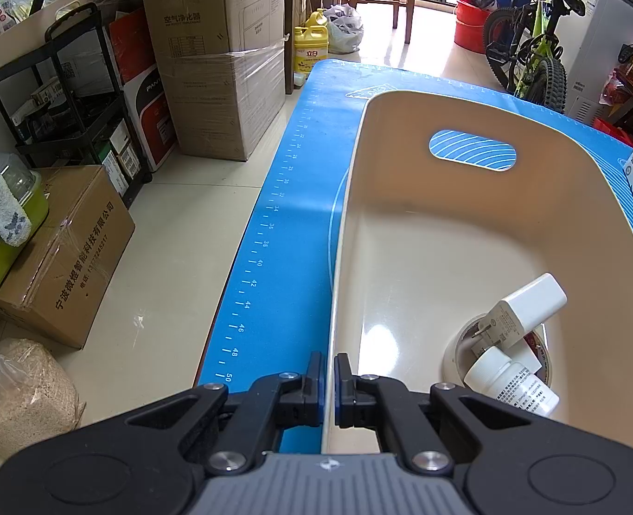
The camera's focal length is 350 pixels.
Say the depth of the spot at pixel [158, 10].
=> 64.1 centimeters.
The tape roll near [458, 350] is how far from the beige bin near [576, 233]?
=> 14.7 centimeters.
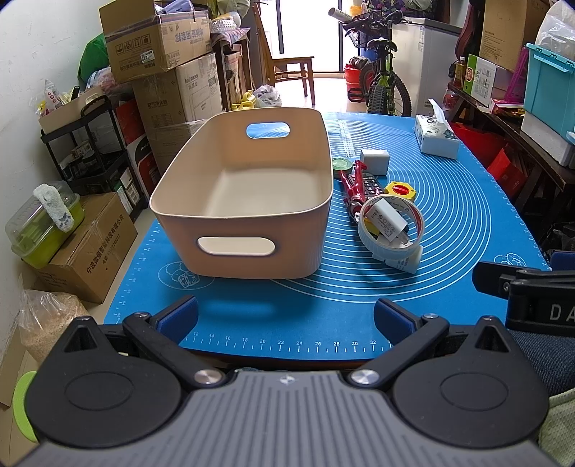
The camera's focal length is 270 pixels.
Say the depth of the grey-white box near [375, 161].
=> 46.2 centimeters.
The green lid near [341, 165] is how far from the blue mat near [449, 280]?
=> 27.9 centimeters.
